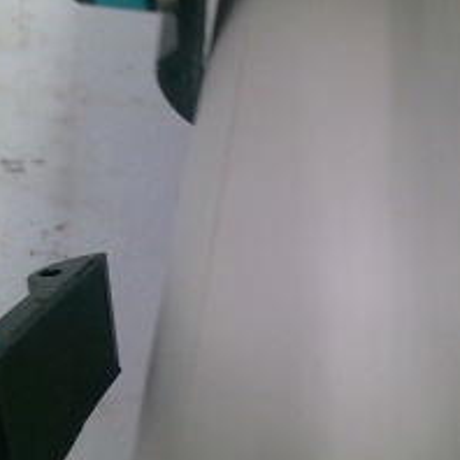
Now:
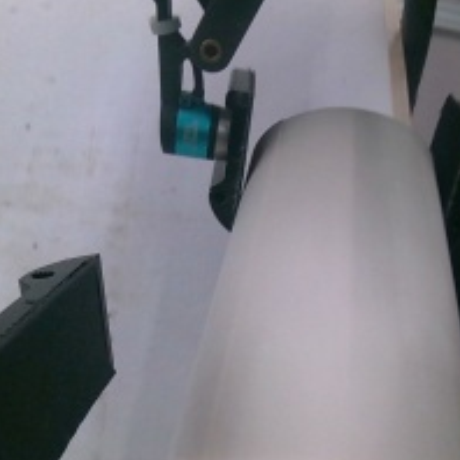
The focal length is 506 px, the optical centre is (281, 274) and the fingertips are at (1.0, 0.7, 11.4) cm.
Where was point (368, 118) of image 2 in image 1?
out of view
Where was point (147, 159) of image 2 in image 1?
[94, 27]
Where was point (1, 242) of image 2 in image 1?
out of view
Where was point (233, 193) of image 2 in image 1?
[192, 68]
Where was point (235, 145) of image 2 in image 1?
out of view
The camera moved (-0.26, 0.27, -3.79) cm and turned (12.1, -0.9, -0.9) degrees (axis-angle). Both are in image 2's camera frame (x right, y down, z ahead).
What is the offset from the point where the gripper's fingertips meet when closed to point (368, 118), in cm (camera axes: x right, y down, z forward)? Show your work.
Match in image 1: out of view, so can't triangulate
Depth ≈ 13.1 cm
Right of the camera = (x − centre x) × depth / focal length = (368 − 281) × 13.1 / 506 = 2.3 cm
Down from the camera = (y − centre y) × depth / focal length = (118 − 274) × 13.1 / 506 = -4.0 cm
Offset = (right, down, depth) − fingertips = (2.3, -4.0, 13.1) − (1.0, 0.7, 11.4) = (1.3, -4.7, 1.7) cm
Is that point where the fingertips would close? no
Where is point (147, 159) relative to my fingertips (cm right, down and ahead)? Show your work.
Match in image 1: (94, 27)
Lens distortion: small
Without the rotation = (94, 27) rotated by (-12.1, 0.9, 0.9) degrees = (119, 147)
Shift in x = 119 − 147 = -28 px
Pixels from centre = 119 − 281 = -162 px
Depth = (focal length × move right − pixels from centre × move ahead) / shift = (506 × (-0.26) − (-162) × (-3.79)) / (-28) = (-131.56 − 613.98) / (-28) = -745.54 / (-28) = 26.6 cm
Right of the camera = (x − centre x) × depth / focal length = (147 − 281) × 26.6 / 506 = -7.0 cm
Down from the camera = (y − centre y) × depth / focal length = (159 − 274) × 26.6 / 506 = -6.0 cm
Offset = (right, down, depth) − fingertips = (-7.0, -6.0, 26.6) − (1.0, 0.7, 11.4) = (-8.0, -6.7, 15.2) cm
Is that point where the fingertips would close? no
